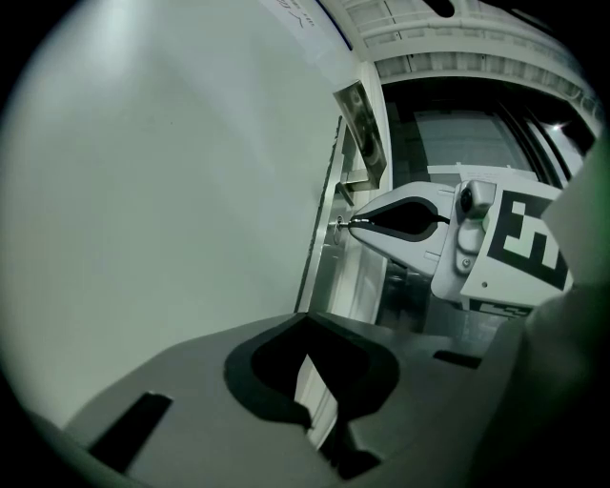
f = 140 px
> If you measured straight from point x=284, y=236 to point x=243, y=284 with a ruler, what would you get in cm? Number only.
5.4
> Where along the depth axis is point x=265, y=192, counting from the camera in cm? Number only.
10.8
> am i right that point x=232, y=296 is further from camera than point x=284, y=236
no
